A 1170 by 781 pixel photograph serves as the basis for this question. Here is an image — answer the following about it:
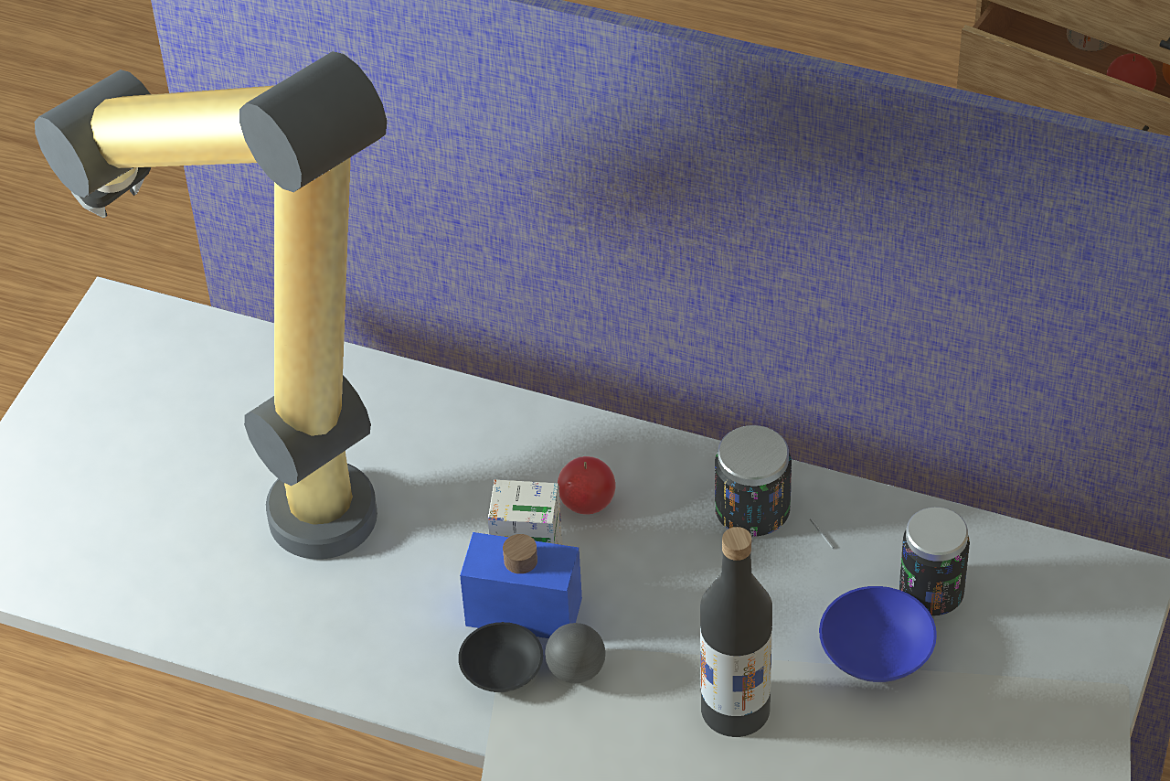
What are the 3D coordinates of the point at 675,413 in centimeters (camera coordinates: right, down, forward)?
(12.1, 3.1, 378.1)

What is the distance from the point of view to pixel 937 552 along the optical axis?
310.3 cm

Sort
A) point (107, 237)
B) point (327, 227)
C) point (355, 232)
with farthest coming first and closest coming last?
point (107, 237)
point (355, 232)
point (327, 227)

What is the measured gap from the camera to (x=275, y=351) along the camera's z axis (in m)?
3.04

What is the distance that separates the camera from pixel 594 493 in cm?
326.0

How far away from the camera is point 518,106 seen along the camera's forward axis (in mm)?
3457

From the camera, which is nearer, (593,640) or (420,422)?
(593,640)

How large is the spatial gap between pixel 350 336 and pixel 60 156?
38.16 inches

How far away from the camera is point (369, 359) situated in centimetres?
347.5

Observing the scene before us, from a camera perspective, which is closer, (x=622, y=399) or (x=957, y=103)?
(x=957, y=103)

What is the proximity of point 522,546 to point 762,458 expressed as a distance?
30.0 cm

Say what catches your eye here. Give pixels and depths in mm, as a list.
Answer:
- cylinder (520, 553): 3116 mm
- jar (752, 480): 3195 mm

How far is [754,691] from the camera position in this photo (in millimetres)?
3034

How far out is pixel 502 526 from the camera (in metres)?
3.17

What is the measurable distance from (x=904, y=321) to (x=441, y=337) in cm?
68.8

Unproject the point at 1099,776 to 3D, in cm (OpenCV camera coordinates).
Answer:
(55.2, 41.4, 303.9)

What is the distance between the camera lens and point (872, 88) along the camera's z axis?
322.3cm

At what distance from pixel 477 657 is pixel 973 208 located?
0.78 m
